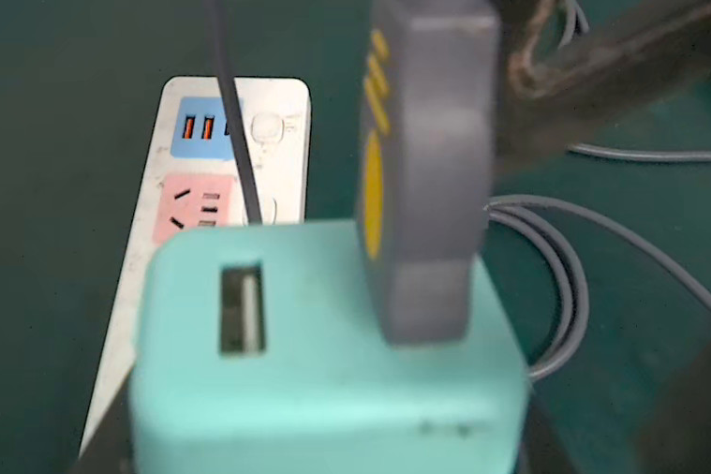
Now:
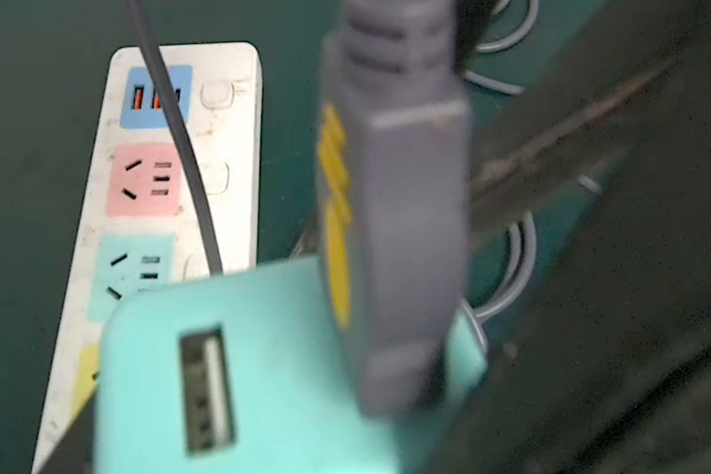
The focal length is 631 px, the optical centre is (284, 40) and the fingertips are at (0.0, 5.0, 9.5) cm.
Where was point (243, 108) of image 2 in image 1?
[292, 144]
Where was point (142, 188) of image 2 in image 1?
[190, 218]
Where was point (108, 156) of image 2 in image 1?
[157, 183]
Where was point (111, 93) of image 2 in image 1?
[162, 121]
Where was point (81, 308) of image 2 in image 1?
[125, 334]
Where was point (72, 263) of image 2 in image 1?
[117, 289]
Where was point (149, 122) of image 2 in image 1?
[199, 152]
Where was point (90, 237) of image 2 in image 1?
[137, 263]
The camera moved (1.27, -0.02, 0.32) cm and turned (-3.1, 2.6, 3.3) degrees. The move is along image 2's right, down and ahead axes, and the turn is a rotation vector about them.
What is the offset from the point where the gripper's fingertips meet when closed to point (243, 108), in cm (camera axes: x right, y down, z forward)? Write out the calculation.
In image 1: (292, 144)
Lens distortion: small
Corrected for the turn = (292, 144) rotated by (3.1, -2.6, -3.3) degrees = (268, 109)
Shift in x = 268 - 243 = 25 px
Pixels from centre = 268 - 284 = -16 px
Depth = (focal length · move right - pixels from centre · move ahead) / shift = (631 · 1.27 - (-16) · 0.32) / 25 = (801.37 - (-5.12)) / 25 = 806.49 / 25 = 32.3 cm
Right of the camera ≈ -2.1 cm
Down from the camera ≈ 3.2 cm
From the fingertips = (right, down, depth) - fingertips = (-2.1, 3.2, 32.3) - (0.0, 5.0, 9.5) = (-2.1, -1.8, 22.8) cm
Between the fingers? no
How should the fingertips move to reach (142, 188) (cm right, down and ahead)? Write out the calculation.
In image 1: (190, 218)
Lens distortion: small
Corrected for the turn = (190, 218) rotated by (3.1, -2.6, -3.3) degrees = (171, 189)
Shift in x = 171 - 142 = 29 px
Pixels from centre = 171 - 284 = -113 px
Depth = (focal length · move right - pixels from centre · move ahead) / shift = (631 · 1.27 - (-113) · 0.32) / 29 = (801.37 - (-36.16)) / 29 = 837.53 / 29 = 28.9 cm
Right of the camera ≈ -6.5 cm
Down from the camera ≈ 6.4 cm
From the fingertips = (right, down, depth) - fingertips = (-6.5, 6.4, 28.9) - (0.0, 5.0, 9.5) = (-6.5, 1.4, 19.4) cm
Between the fingers? no
